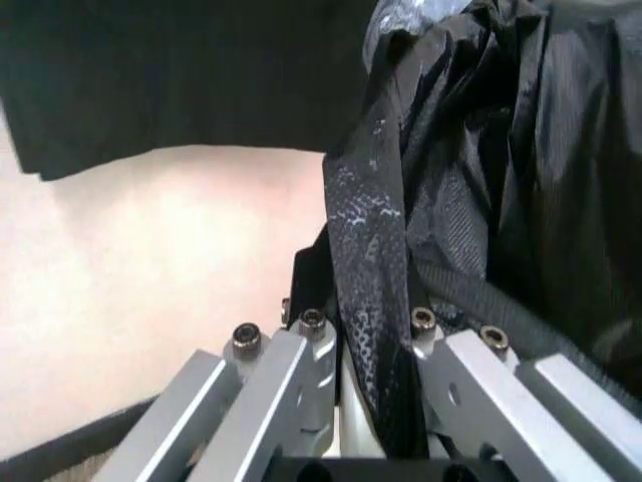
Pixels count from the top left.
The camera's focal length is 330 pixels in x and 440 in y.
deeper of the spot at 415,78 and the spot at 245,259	spot at 245,259
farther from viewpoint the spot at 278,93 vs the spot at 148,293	spot at 148,293
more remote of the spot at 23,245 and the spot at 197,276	spot at 197,276
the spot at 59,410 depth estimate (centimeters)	40
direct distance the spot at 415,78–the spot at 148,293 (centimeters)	36
